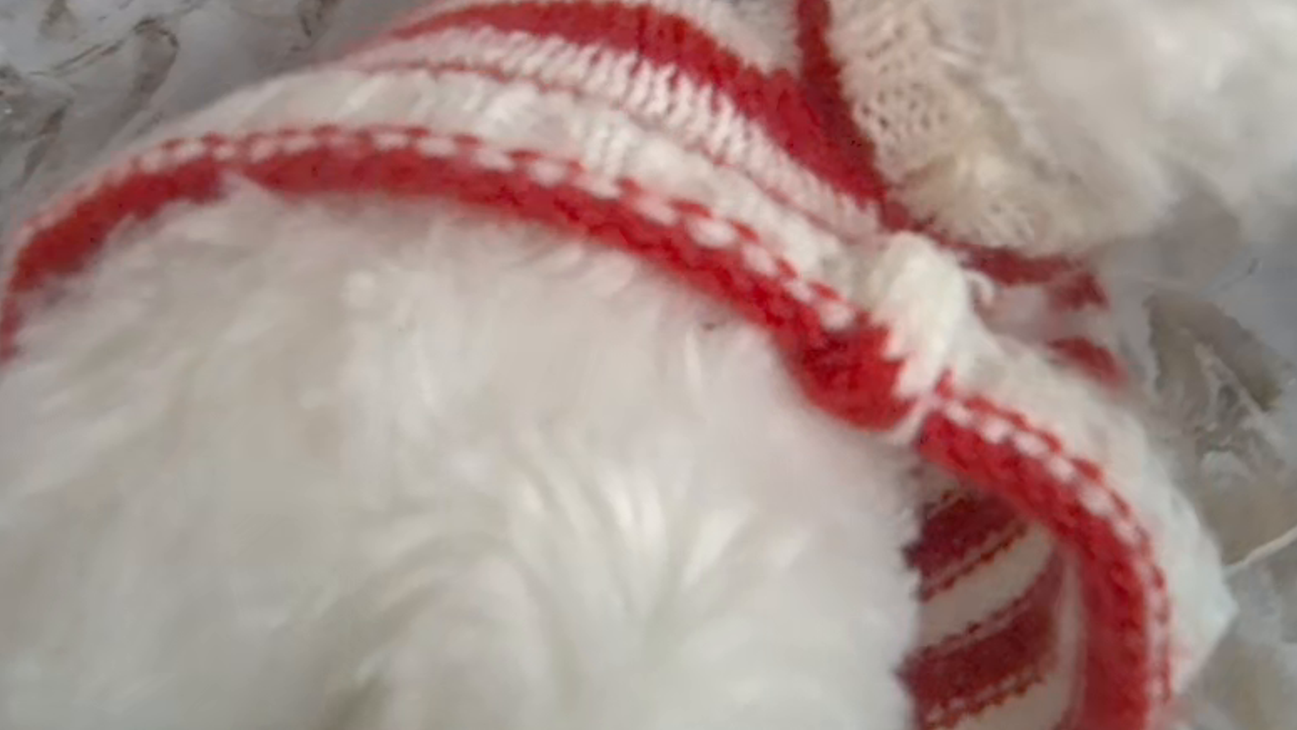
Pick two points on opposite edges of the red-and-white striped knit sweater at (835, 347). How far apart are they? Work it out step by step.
Real span ≈ 9.0 cm
Edge pixels: (333, 60), (1213, 563)
Span in pixels = √((1213 - 333)² + (563 - 60)²) = 1014 px
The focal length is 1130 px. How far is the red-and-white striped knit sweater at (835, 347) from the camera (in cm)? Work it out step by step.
Distance from the camera = focal length · real span / span in pixels = 1130 · 9.0 / 1014 = 10.0 cm
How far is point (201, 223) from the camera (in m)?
0.096
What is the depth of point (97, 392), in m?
0.089
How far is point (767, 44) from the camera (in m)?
0.103
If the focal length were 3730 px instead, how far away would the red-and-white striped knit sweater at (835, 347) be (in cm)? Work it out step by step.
Distance from the camera = focal length · real span / span in pixels = 3730 · 9.0 / 1014 = 33.1 cm
